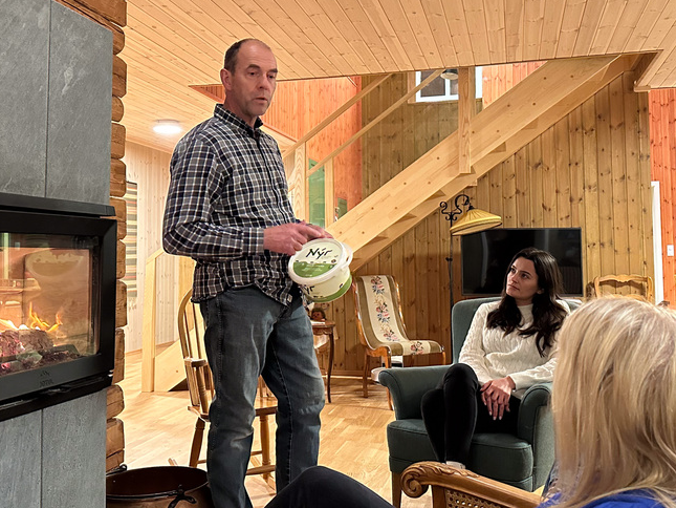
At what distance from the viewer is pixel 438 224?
6757 mm

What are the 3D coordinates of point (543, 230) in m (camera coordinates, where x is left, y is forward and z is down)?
(-1.78, 6.24, -0.20)

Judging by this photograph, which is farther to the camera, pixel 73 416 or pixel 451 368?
pixel 451 368

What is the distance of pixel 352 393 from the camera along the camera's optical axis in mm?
6123

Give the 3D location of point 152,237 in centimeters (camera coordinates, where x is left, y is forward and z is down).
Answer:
(227, 868, -20)

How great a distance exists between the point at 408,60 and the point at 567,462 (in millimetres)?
3862

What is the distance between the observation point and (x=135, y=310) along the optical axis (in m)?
8.43

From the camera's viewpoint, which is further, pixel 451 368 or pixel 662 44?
pixel 662 44

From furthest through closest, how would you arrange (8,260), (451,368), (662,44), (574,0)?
(662,44) > (574,0) > (451,368) > (8,260)

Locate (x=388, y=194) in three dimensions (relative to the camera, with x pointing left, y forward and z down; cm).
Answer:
(-40, 578, -48)

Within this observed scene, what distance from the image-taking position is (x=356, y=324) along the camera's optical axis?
6.80 metres

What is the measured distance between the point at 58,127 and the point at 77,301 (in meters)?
0.45

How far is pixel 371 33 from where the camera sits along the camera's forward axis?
13.3 feet

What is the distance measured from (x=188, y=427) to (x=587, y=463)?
154 inches

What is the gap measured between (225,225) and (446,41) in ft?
8.42

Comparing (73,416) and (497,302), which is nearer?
(73,416)

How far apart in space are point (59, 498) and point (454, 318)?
208 centimetres

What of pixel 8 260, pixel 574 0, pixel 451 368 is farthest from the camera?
pixel 574 0

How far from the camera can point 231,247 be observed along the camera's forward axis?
205 centimetres

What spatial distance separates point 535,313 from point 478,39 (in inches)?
76.0

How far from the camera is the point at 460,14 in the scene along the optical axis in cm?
380

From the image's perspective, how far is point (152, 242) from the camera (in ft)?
28.5

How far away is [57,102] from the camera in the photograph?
5.90ft
